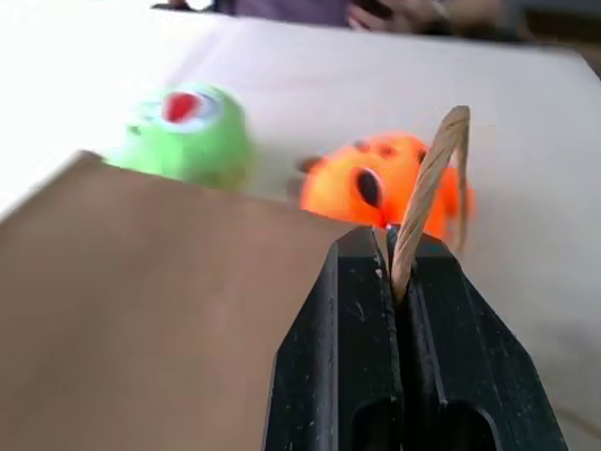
The z-distance from the camera to the spot at (499, 353) is 6.4cm.
As for the spot at (361, 231) and the spot at (227, 206), the farther away is the spot at (227, 206).
The distance separating the spot at (499, 353) and the spot at (73, 213) is roughly 19.1cm.
Of the spot at (73, 213) and the spot at (348, 288), the more remote from the camera is the spot at (73, 213).
Of the spot at (187, 295) and the spot at (140, 180), the more distant from the viewpoint is the spot at (140, 180).
